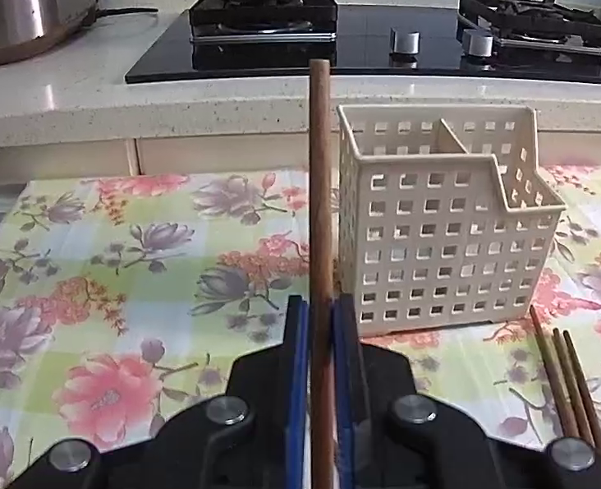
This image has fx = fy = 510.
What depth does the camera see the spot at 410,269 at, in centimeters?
32.5
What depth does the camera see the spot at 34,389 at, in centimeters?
31.6
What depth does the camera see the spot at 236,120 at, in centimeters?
50.8
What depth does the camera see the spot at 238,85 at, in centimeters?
53.3
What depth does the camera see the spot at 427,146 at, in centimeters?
35.6
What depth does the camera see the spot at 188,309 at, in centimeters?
39.1
